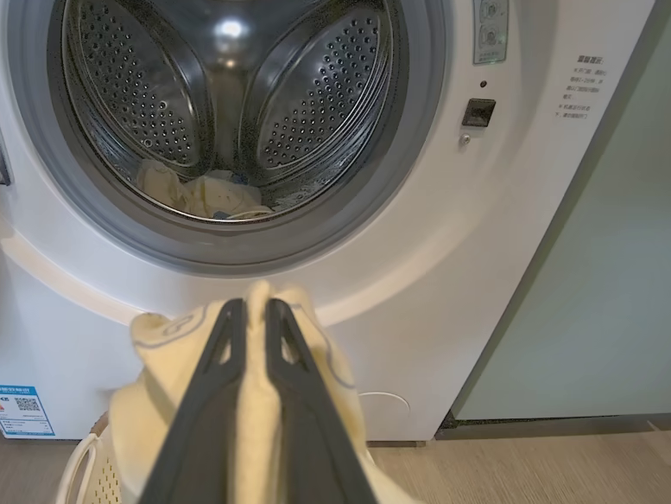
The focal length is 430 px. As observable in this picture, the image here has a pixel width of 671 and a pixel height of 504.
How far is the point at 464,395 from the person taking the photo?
0.582 metres

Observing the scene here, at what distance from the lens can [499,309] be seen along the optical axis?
0.488m

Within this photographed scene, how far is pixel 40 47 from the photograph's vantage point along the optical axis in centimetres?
26.9

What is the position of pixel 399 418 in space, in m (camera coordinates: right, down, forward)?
(0.084, 0.226, 0.590)

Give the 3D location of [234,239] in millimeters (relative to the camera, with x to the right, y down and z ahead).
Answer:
(-103, -11, 420)

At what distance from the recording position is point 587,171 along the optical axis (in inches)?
15.74

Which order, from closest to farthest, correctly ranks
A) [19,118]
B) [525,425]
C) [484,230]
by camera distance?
[19,118] → [484,230] → [525,425]

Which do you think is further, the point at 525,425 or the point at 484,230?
the point at 525,425

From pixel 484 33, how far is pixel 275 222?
240 mm

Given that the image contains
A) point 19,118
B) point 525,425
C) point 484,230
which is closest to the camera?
point 19,118

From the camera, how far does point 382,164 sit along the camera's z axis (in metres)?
0.381

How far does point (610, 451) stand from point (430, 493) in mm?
325

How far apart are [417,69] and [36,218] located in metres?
0.355

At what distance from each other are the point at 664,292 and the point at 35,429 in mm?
785

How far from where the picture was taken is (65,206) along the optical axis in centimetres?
34.5

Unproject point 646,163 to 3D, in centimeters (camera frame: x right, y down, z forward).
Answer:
(26.9, -7.7, 40.6)

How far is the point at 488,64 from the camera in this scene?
1.134ft

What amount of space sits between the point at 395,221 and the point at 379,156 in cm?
6.8

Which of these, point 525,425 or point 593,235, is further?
point 525,425

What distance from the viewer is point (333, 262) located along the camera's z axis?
0.436m

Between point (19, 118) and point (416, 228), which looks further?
point (416, 228)

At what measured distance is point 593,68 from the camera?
344 mm

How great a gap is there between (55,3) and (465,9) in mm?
293
